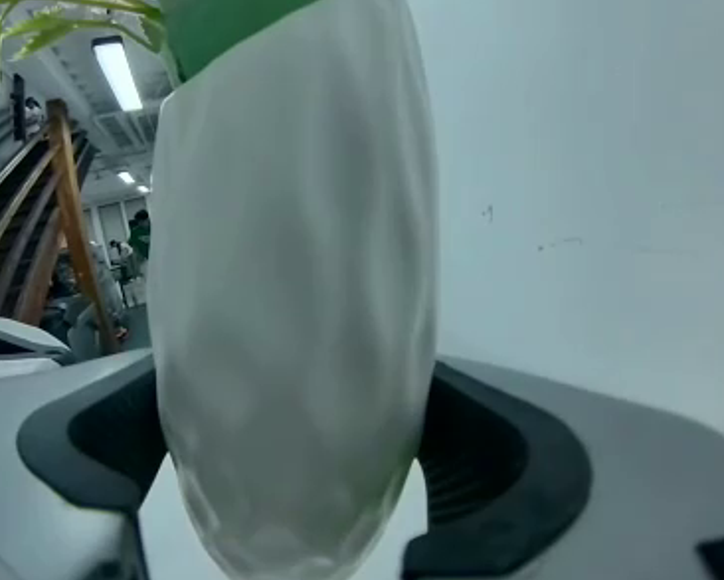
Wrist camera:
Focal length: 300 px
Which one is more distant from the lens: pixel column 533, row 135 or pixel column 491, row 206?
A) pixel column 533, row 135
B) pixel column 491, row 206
B) pixel column 491, row 206

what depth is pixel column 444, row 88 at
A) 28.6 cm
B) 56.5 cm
A) 28.6 cm

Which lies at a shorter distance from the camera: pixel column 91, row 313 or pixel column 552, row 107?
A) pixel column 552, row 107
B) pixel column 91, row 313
A) pixel column 552, row 107

